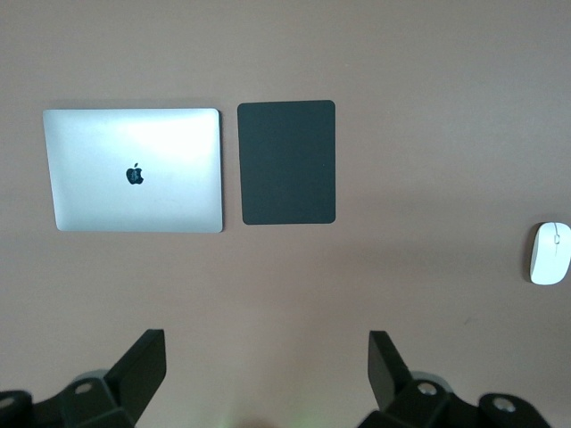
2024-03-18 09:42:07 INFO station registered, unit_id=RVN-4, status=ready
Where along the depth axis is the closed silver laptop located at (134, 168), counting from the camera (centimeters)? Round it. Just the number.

60

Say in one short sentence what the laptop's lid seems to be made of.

The laptop's lid seems to be made of metal.

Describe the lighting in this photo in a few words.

Dim and uneven, with soft shadows

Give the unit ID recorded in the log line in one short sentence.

The unit ID in the log line is RVN-4.

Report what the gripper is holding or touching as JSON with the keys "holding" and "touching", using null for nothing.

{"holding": null, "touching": null}

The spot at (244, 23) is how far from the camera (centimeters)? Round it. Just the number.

55

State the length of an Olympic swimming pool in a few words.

50 metres long

